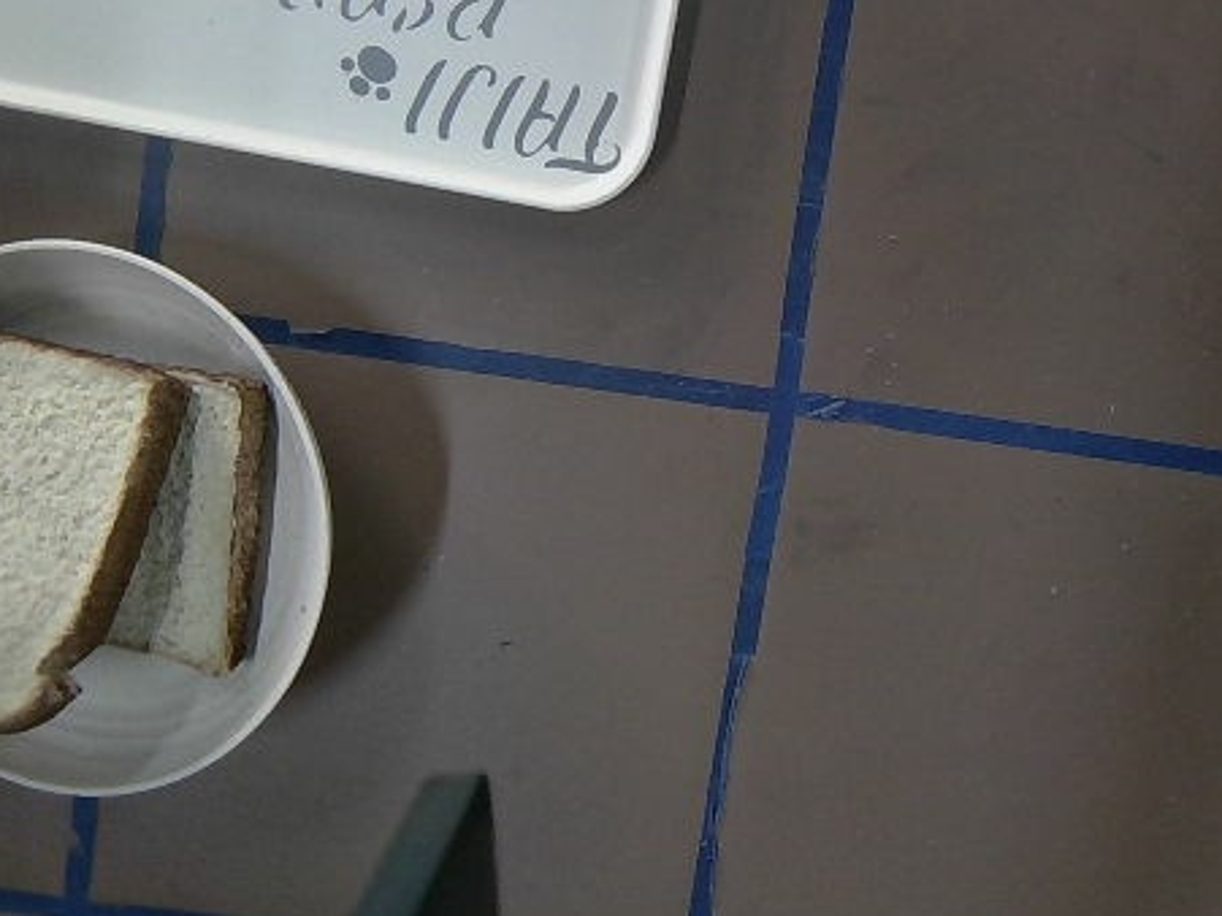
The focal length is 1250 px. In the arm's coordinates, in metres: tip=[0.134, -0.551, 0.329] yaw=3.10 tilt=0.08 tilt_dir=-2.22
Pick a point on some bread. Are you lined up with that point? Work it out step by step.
Bread: pixel (39, 448)
Going straight down, the gripper lands at: (773, 464)
Gap right in the image ≈ -0.263 m
Gap up in the image ≈ 0.014 m
Image right, in the arm's axes = (cos(yaw), sin(yaw)) = (cos(3.10), sin(3.10)) = (-0.999, 0.042)
Image up, in the arm's axes = (-sin(yaw), cos(yaw)) = (-0.042, -0.999)
Move = gap right × image right + gap up × image up = -0.263 × (-0.999, 0.042) + 0.014 × (-0.042, -0.999) = (0.262, -0.025) m
New position = tip + move = (0.134, -0.551) + (0.262, -0.025) = (0.396, -0.576) m
Length of the move = √(0.262² + (-0.025)²) = 0.263 m
Lined up (within 0.02 m)? 0.263 ≥ 0.02, so no
